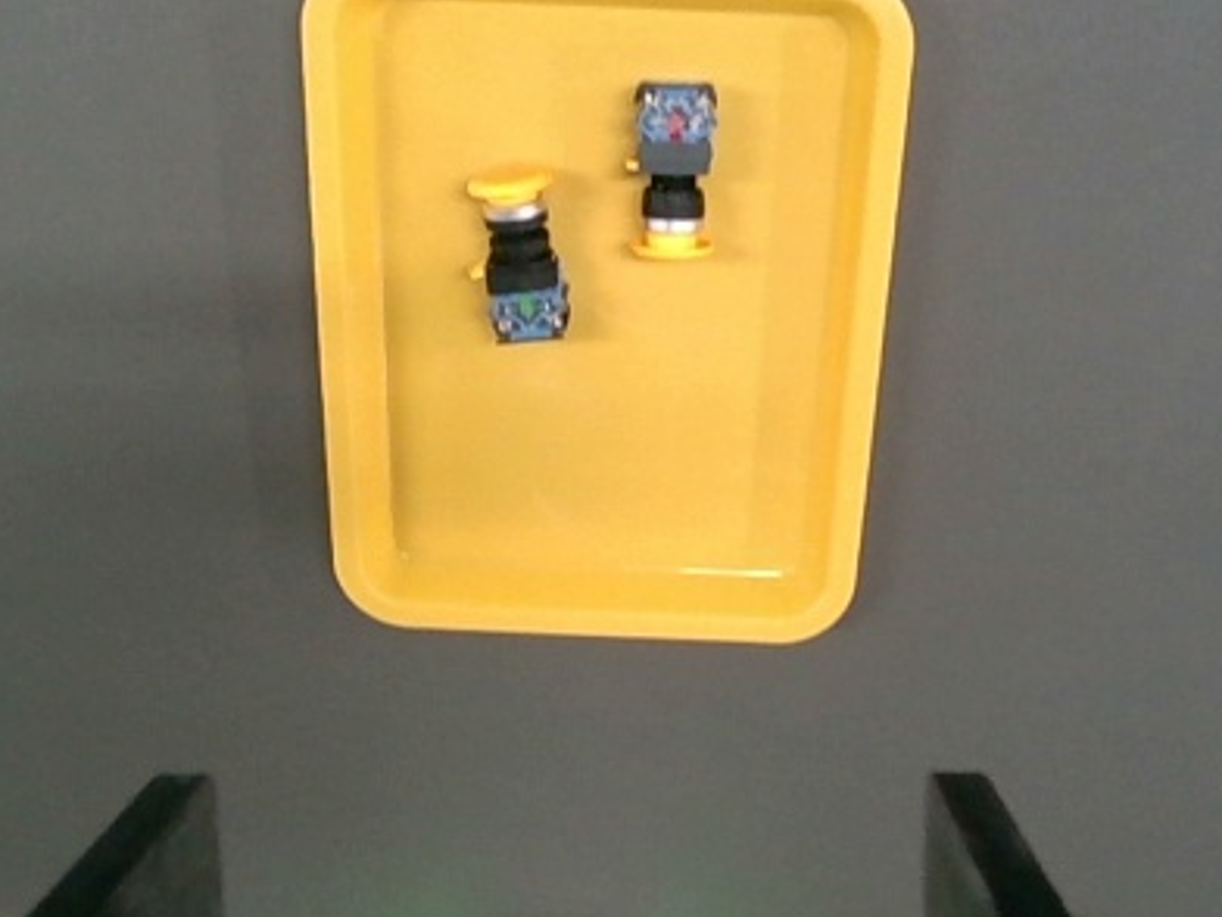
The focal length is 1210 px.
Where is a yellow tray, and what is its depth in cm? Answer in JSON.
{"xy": [653, 472], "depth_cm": 62.1}
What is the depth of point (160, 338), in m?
0.604
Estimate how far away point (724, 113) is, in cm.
55.6
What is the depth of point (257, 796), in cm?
70.0
